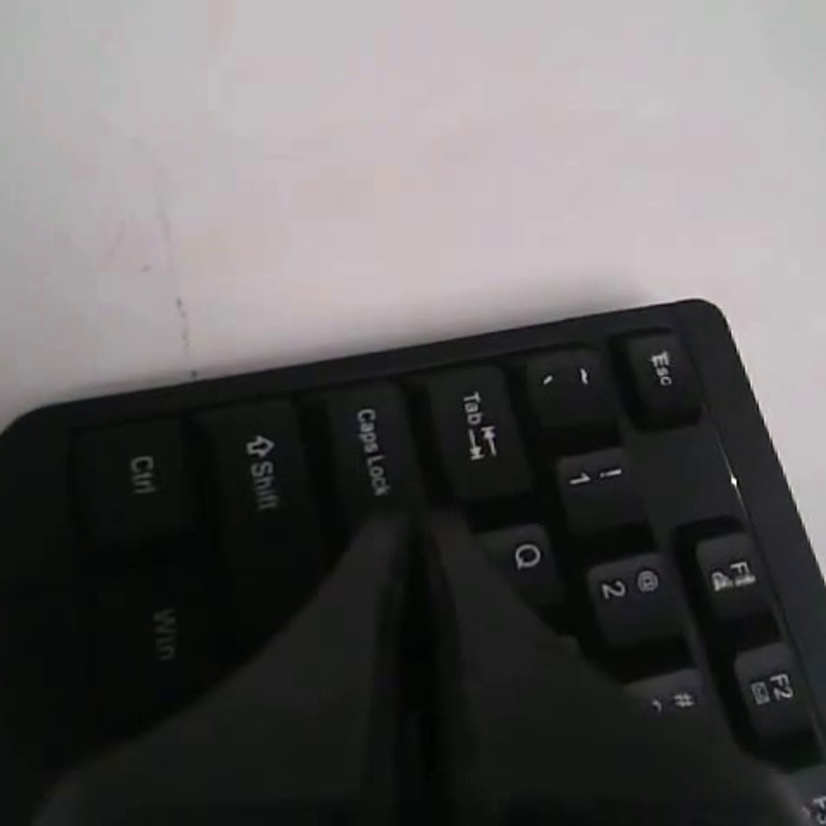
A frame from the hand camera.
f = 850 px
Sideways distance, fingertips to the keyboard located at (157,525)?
Left: 39 mm
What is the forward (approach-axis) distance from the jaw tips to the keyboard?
16 mm
